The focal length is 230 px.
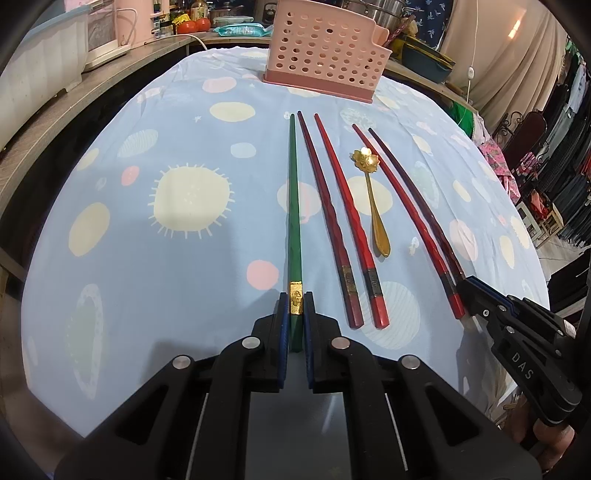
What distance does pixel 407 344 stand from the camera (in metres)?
0.123

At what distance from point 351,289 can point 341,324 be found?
2.3cm

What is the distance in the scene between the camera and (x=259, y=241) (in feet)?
0.474

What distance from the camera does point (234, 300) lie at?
0.399 ft

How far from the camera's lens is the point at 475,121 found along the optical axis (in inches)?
28.44

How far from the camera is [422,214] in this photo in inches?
7.44

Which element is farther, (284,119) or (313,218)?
(284,119)

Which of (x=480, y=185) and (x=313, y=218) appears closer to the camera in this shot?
(x=313, y=218)

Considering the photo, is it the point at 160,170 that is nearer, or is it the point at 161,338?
the point at 161,338

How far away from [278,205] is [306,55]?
25.0 centimetres

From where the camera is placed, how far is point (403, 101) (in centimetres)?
37.5

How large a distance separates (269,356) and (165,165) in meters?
0.172

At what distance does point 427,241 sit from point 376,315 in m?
0.088

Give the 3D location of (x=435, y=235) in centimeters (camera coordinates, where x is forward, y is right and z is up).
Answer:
(17.9, 12.7, 0.4)

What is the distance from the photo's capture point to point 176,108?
213 millimetres

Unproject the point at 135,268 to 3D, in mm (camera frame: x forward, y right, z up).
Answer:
(116, -101, -18)

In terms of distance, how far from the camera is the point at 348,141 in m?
0.226

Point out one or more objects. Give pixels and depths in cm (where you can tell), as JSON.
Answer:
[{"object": "wooden counter", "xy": [74, 92]}, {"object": "blue tablecloth", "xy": [155, 258], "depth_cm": 12.3}]
